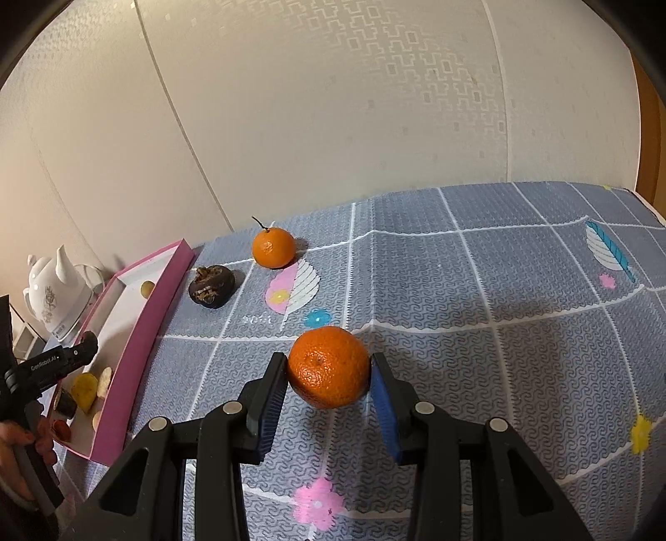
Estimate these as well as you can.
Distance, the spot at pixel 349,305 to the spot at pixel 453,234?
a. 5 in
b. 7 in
a.
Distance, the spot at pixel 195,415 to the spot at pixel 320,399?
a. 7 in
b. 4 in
b.
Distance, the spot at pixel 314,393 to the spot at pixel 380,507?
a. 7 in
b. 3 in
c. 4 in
b.
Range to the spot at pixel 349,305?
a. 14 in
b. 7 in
b.
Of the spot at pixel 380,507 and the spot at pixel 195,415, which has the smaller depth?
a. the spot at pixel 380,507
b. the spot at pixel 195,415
a.
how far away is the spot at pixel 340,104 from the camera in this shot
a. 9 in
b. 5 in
a.
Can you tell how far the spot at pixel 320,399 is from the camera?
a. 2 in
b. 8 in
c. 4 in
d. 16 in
c.
